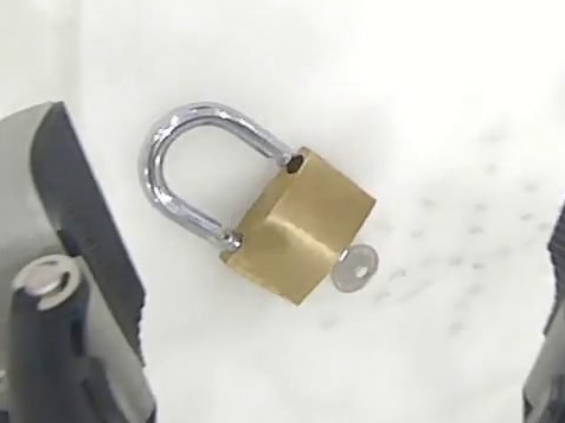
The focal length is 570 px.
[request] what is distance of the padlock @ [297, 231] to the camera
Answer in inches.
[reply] 6.9 in
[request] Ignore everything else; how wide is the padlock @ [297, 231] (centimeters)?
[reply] 4.2 cm
